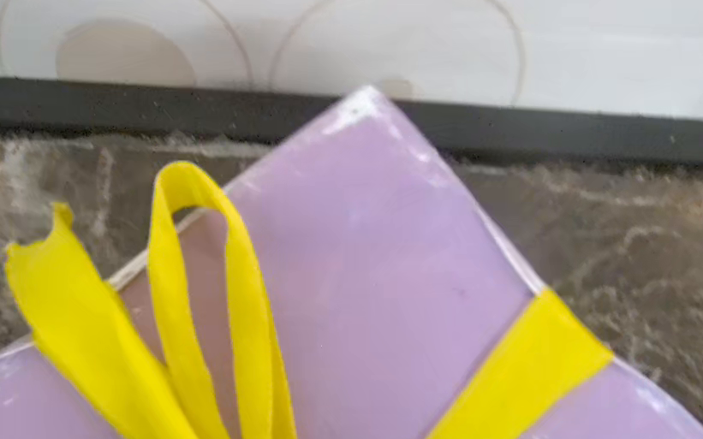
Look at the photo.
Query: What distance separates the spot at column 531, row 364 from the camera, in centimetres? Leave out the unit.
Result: 11.3
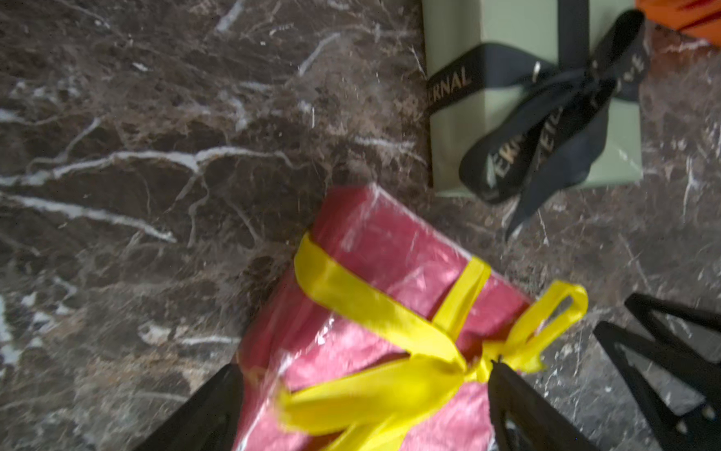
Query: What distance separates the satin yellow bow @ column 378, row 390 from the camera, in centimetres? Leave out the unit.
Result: 13.0
